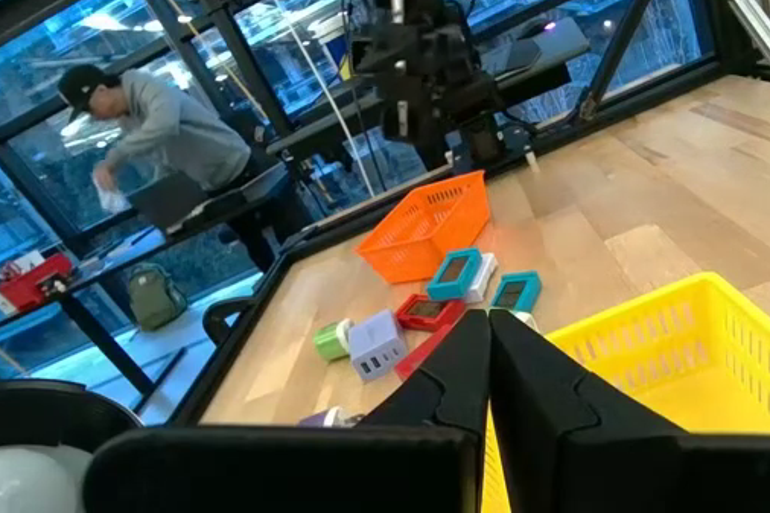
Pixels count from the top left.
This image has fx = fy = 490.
In the gripper's forward direction, the gap from the tips to the teal digital timer at (x=449, y=285) measures 30.4 centimetres.
